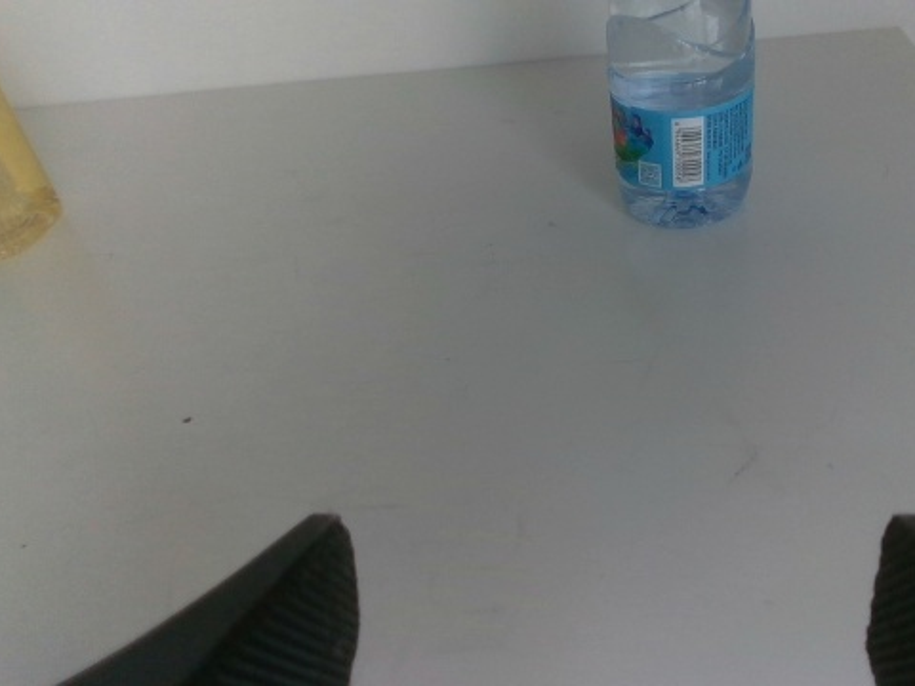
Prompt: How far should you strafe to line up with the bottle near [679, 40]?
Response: Roughly 3.7 cm right.

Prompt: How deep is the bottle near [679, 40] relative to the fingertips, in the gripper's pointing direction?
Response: The bottle near [679, 40]: 28.1 cm.

